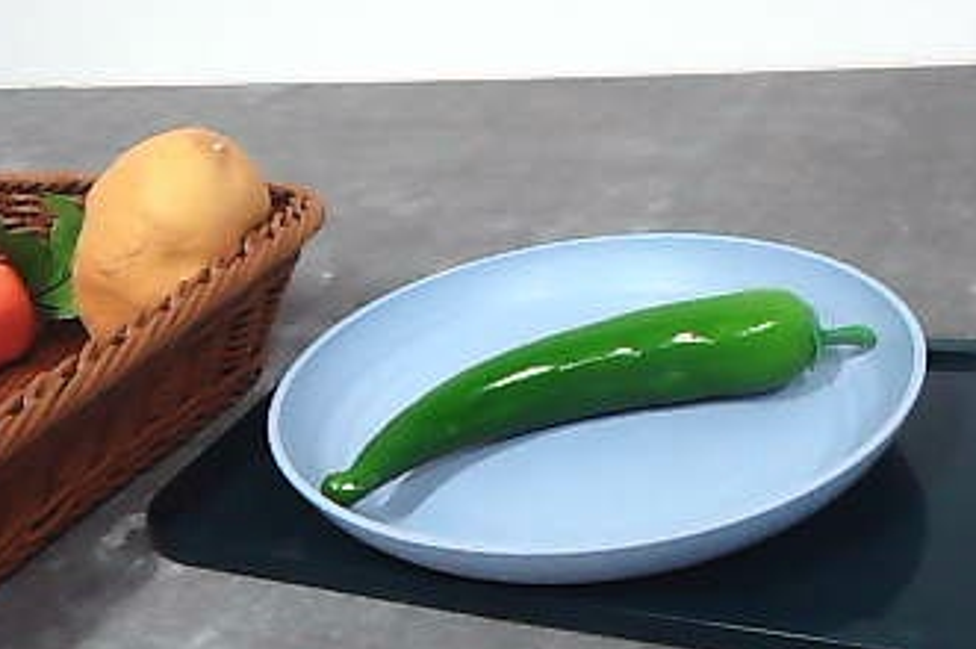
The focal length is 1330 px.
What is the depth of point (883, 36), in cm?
69.0
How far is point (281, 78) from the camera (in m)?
0.838
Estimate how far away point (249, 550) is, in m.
0.392
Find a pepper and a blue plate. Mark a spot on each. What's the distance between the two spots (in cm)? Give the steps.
Pepper: at (588, 376), depth ≈ 40.7 cm
Blue plate: at (429, 500), depth ≈ 39.5 cm
Gap across the image ≈ 6.1 cm
Depth gap = 40.7 − 39.5 = 1.2 cm
Total distance = √(gap across the image² + depth gap²) = √(6.1² + 1.2²) = 6.2 cm
